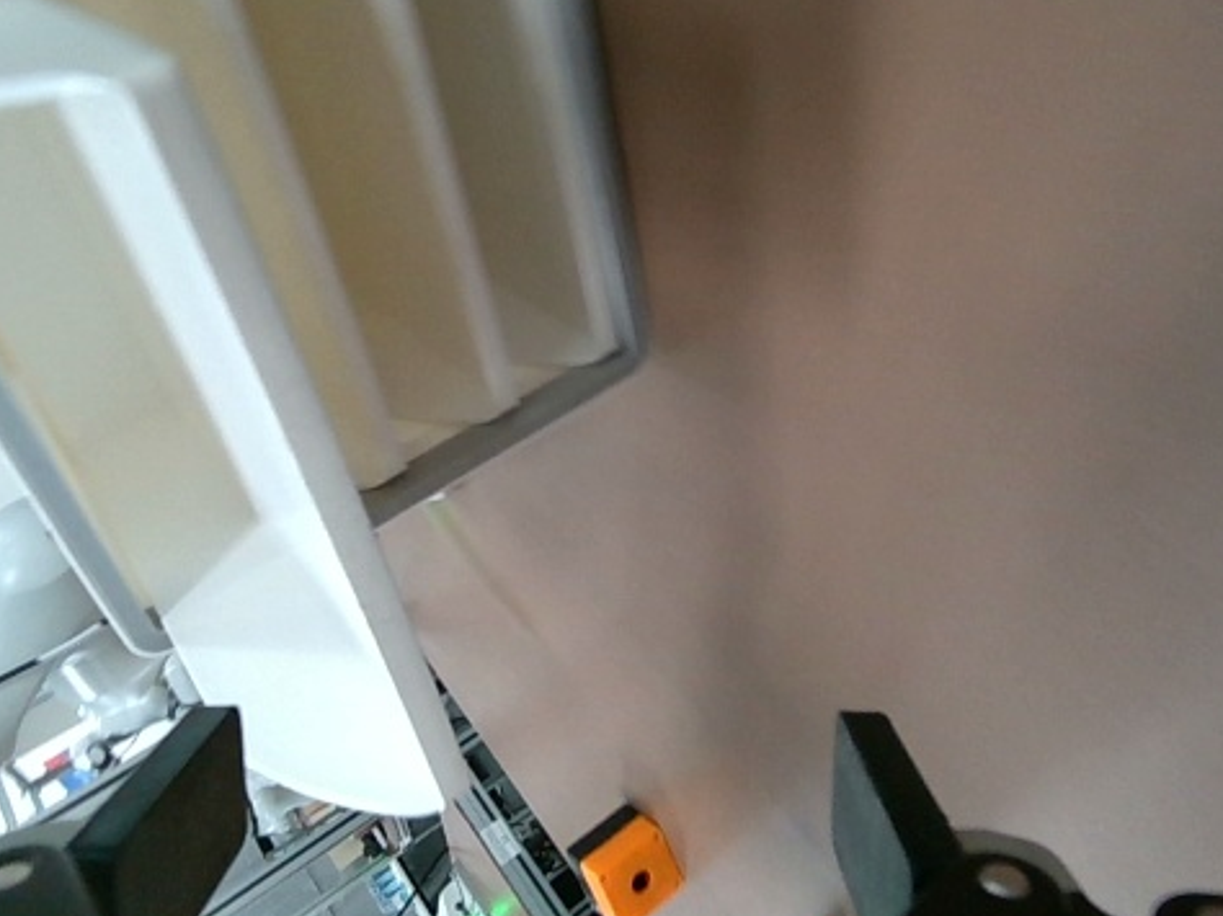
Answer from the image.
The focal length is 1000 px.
### Is the orange box located at (630,868) more than 0.1m in width? Reply YES or NO.
NO

